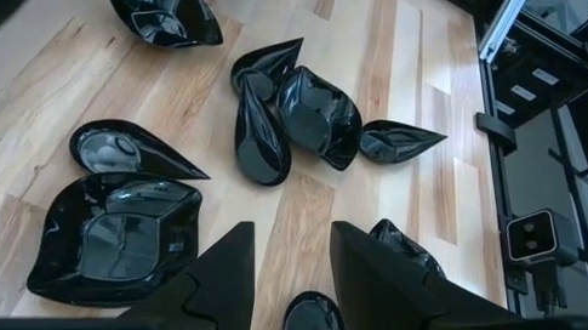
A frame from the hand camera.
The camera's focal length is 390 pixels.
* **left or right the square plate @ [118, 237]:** Left.
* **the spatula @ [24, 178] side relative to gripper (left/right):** No spatula visible.
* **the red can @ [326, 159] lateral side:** Not in view.
